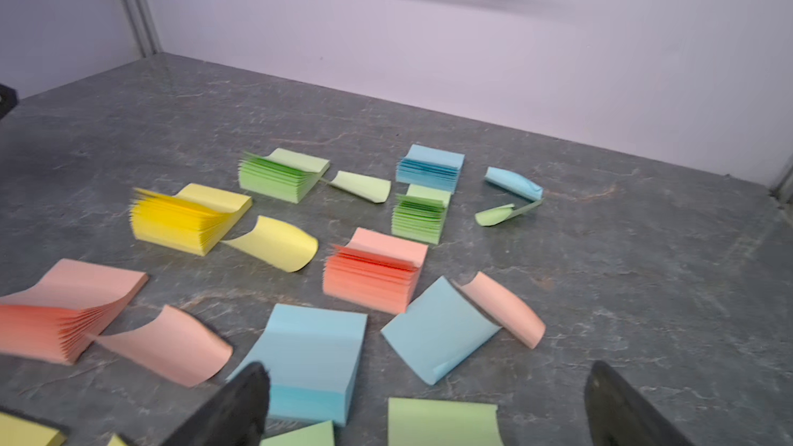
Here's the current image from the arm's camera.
Whether the light green page near (449, 444) is to the gripper's right.
Answer: Yes
How far past the fingertips, in the pointing direction, is the light green page near (449, 444)? Round it.
Answer: ~8cm
how about the light green page near (449, 444), up or down from the gripper axis in the gripper cam?
Answer: Down
